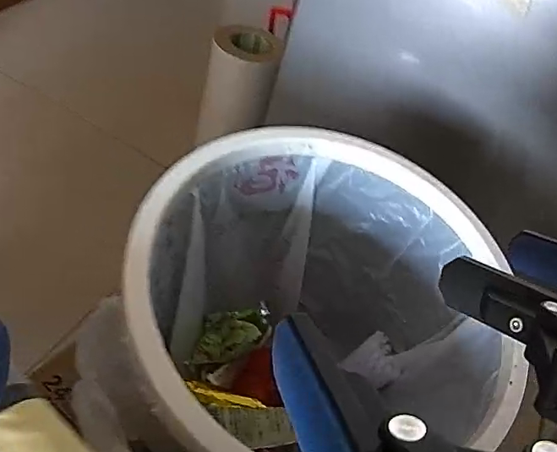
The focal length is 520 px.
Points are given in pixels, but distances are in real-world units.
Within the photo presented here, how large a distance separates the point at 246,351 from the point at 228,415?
0.056 meters

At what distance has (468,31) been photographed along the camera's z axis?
0.501 m

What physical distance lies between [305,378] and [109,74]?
3.827 ft

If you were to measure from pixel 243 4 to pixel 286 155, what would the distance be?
1.381 metres

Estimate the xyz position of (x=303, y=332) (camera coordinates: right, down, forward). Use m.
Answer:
(0.006, 0.023, 0.114)

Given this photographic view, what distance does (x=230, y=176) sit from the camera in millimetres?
334

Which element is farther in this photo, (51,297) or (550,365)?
(51,297)

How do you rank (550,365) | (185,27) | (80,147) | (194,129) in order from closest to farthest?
1. (550,365)
2. (80,147)
3. (194,129)
4. (185,27)

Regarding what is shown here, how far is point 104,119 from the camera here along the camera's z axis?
1.027 metres

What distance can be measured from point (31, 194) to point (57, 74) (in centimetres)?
38.1

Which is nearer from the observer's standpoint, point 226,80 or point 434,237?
point 434,237

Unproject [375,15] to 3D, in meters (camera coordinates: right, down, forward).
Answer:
(0.118, -0.227, 0.541)

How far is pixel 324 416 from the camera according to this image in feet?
0.300

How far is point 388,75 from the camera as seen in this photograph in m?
0.578

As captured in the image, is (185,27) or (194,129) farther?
(185,27)

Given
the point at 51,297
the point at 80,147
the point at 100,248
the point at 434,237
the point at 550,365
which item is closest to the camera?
the point at 550,365

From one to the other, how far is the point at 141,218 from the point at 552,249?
20.4 centimetres

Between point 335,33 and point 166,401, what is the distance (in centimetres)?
49.0

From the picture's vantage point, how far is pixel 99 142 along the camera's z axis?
98.2 centimetres

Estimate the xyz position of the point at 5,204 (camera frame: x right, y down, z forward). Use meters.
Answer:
(-0.472, -0.035, 0.818)

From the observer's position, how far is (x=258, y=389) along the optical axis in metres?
0.361

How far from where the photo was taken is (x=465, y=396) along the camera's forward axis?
0.300m

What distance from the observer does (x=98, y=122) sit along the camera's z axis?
3.339ft
